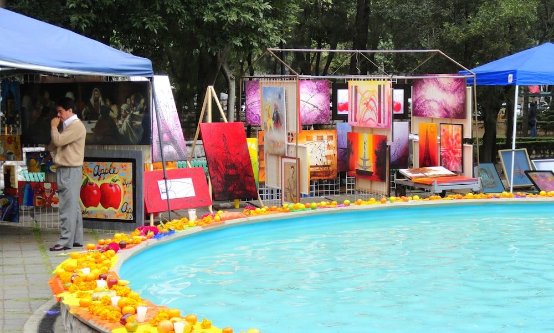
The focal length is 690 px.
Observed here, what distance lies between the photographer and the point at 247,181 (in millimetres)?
11125

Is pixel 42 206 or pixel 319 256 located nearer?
pixel 319 256

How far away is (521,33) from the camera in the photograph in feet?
52.7

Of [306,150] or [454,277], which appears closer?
[454,277]

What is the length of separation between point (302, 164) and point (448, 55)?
699 centimetres

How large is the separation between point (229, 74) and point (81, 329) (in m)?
15.9

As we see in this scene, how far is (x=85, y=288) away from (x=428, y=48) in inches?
506

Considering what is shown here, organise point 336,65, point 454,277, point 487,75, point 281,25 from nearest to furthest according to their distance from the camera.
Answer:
point 454,277, point 487,75, point 281,25, point 336,65

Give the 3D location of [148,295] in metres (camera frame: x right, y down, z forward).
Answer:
(-1.26, 1.26, 6.77)

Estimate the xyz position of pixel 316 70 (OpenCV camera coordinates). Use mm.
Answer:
(1460, -3544, 25594)

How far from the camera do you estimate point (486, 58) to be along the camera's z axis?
16.1m

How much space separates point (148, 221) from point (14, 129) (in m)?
2.54

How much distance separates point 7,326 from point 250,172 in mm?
6127

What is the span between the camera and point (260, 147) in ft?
41.3

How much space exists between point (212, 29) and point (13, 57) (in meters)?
7.57

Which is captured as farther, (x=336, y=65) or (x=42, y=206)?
(x=336, y=65)

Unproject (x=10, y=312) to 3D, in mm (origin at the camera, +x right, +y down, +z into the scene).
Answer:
(-2217, 1211, 5781)

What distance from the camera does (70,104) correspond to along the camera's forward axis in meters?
8.55

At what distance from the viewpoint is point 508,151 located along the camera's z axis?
44.3 ft

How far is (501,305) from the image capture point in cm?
646

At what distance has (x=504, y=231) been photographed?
392 inches

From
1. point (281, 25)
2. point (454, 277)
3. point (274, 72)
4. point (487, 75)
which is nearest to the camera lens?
point (454, 277)

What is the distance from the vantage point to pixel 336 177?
12.9 metres
